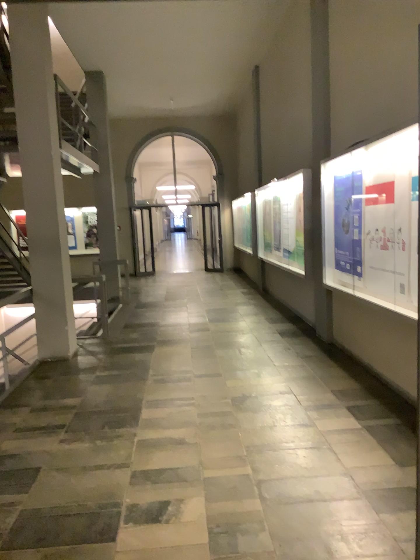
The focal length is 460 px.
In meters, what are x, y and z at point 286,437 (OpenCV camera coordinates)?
(0.55, 1.17, 3.32)

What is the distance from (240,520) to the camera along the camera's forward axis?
243 centimetres

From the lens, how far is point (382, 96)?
13.3 feet

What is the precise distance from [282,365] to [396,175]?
7.25 ft

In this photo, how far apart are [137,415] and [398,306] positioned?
7.50ft

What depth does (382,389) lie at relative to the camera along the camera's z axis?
4.15 metres

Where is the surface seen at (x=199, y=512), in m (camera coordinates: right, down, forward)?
(-0.05, 1.29, 2.51)

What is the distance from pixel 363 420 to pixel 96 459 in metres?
1.99

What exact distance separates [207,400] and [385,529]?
1994 mm

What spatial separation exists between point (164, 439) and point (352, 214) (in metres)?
2.93

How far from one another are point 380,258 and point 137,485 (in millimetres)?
2759

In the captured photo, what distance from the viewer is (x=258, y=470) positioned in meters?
2.90

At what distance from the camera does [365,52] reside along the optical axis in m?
4.38

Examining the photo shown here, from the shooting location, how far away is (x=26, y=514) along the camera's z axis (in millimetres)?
2539

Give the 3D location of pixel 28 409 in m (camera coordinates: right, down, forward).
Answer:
(-1.60, 1.20, 4.12)

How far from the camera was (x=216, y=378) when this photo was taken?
462 cm

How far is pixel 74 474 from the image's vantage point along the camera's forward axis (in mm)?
2955

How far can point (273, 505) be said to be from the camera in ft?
8.32
